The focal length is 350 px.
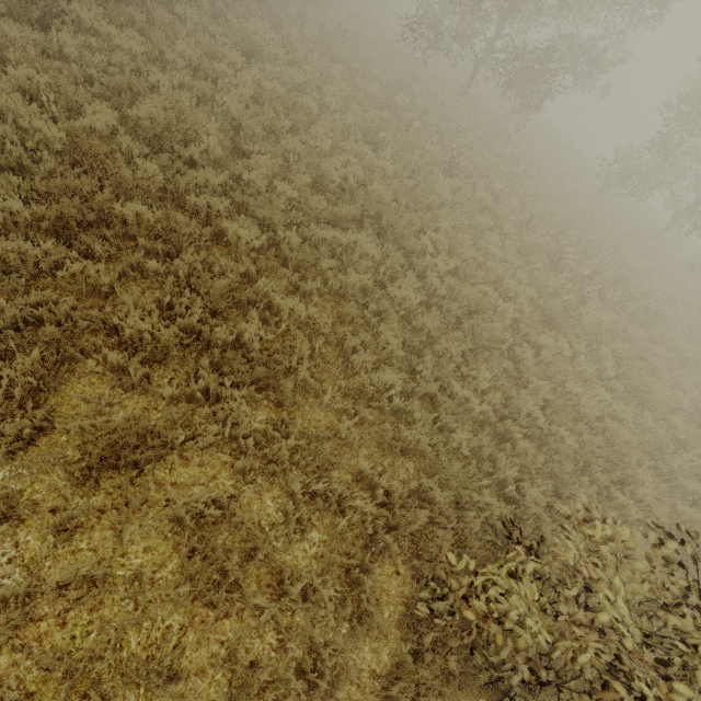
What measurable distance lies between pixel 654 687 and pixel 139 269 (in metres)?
6.63

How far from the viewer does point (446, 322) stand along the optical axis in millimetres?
7109

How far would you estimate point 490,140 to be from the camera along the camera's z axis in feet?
59.9

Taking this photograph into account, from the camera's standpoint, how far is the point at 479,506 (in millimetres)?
4754

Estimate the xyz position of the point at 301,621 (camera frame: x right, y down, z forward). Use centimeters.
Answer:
(-48, 267, 345)

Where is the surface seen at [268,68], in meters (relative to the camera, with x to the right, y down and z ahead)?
(-2.39, -8.26, 10.27)

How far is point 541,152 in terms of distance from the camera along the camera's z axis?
885 inches

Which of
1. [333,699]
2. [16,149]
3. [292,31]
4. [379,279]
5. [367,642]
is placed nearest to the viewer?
[333,699]

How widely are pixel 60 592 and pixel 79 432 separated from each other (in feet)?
4.35

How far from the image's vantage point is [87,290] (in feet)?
14.3

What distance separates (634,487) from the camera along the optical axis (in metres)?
6.30

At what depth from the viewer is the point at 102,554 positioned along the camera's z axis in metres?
3.11

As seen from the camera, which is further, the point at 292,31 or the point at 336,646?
the point at 292,31

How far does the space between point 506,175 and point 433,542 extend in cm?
1601

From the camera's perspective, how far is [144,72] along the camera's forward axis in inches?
299

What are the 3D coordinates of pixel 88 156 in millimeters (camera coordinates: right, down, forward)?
(-3827, -2836, 5113)

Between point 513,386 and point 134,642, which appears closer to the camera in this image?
point 134,642

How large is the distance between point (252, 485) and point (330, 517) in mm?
990

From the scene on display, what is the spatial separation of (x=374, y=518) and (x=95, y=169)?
611cm

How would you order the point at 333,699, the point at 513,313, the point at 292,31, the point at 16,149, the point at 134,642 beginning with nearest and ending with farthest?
the point at 134,642 < the point at 333,699 < the point at 16,149 < the point at 513,313 < the point at 292,31

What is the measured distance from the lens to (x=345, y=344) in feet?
17.7
